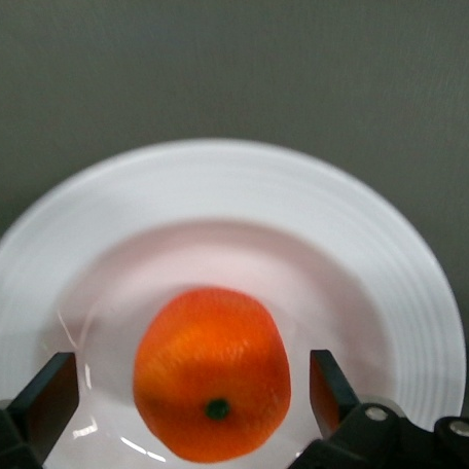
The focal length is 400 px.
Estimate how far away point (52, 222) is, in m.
0.16
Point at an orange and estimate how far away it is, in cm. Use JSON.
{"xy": [211, 381], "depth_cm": 14.5}
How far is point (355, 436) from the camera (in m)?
0.10
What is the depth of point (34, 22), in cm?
17.5
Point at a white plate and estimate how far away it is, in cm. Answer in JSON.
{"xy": [261, 219], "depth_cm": 17.2}
